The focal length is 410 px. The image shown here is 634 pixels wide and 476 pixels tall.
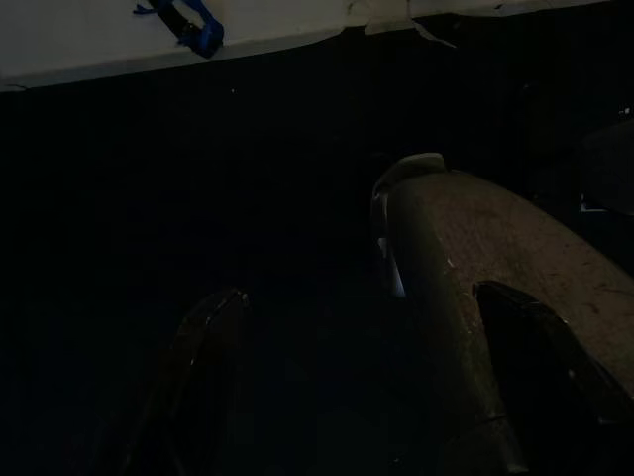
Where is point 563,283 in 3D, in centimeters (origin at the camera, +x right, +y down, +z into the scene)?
(7.4, 1.3, 12.3)

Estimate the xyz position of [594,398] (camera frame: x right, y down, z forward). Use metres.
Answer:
(0.045, 0.026, 0.065)

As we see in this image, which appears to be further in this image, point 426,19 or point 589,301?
point 426,19

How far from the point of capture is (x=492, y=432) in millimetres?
97

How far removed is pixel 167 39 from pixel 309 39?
0.187m

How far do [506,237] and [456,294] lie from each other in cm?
3.9

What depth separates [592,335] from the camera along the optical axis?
107mm

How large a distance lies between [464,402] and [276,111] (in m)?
0.521

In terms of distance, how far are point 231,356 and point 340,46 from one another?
542mm

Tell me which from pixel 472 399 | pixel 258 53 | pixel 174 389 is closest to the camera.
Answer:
pixel 174 389

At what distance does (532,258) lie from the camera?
13.9cm

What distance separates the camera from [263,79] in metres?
0.552

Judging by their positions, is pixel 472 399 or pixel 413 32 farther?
pixel 413 32

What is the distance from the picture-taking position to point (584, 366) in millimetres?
70

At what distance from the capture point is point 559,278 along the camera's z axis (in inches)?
4.89

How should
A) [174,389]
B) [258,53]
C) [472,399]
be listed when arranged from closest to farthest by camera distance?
[174,389]
[472,399]
[258,53]

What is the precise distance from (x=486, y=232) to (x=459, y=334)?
0.054m

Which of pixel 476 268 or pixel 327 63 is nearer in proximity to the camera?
pixel 476 268

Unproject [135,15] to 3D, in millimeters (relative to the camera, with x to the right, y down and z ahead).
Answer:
(-237, -289, 517)

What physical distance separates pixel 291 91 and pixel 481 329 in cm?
51.1

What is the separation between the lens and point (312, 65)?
0.554 m

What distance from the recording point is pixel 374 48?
21.85 inches

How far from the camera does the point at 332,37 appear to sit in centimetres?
54.7
